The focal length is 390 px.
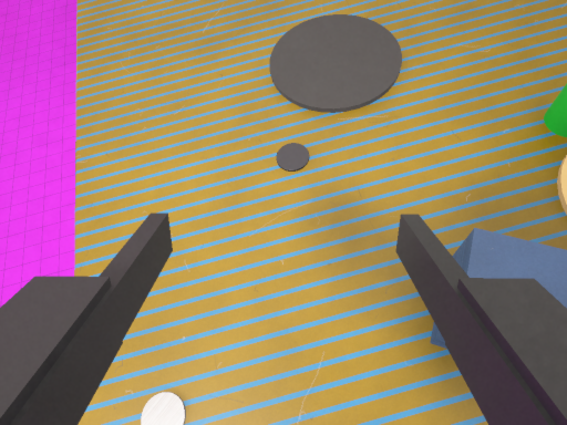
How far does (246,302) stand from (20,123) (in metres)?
1.533

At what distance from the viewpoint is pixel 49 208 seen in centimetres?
119.9

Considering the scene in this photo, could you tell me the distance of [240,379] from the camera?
0.197 metres

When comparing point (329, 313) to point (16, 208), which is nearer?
point (329, 313)

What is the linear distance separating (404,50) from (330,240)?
0.535ft

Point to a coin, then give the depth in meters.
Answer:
(164, 410), 0.193 meters

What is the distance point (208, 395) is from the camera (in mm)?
195

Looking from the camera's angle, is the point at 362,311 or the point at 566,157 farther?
the point at 566,157

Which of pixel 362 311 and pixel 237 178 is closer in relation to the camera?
pixel 362 311

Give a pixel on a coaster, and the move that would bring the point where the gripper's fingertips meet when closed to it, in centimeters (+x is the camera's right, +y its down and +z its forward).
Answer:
(336, 63), offset (3.8, -11.5, 16.6)

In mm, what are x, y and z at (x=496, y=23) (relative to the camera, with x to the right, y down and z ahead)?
(160, -141, 289)

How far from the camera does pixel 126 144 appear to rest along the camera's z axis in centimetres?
27.7

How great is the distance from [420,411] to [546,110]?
20.3cm

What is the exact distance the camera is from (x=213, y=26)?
325 mm

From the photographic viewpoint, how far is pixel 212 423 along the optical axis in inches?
7.46

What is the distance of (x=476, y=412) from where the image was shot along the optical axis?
17.9 centimetres

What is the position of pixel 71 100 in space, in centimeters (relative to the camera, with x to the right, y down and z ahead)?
(-77.3, -41.0, 140.8)

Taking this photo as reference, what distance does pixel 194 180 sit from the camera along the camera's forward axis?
25.6 cm

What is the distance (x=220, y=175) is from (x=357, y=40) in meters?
0.148
